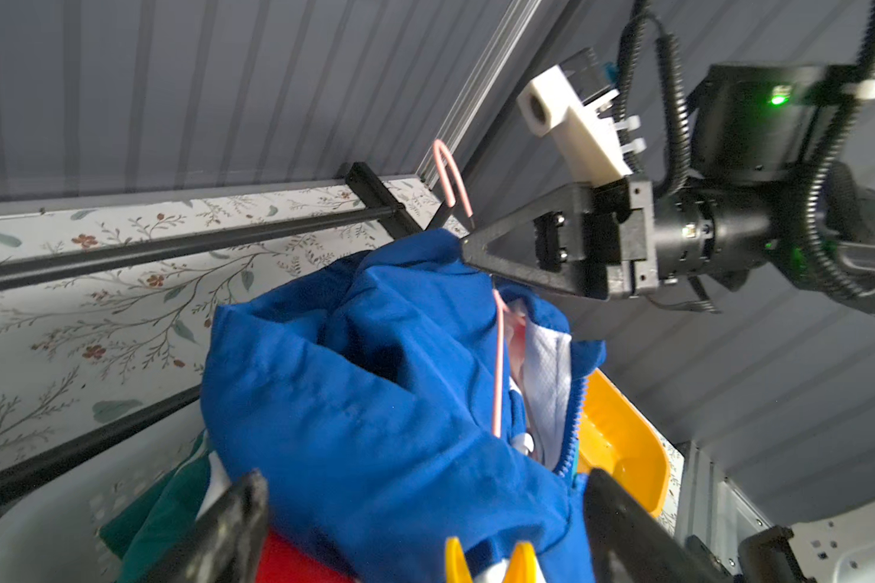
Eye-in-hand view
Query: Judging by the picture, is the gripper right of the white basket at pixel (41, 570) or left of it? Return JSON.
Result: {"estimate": "right"}
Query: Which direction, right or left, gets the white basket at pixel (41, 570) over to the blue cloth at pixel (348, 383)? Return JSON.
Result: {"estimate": "right"}
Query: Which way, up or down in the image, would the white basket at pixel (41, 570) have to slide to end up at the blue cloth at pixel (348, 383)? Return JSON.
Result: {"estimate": "up"}
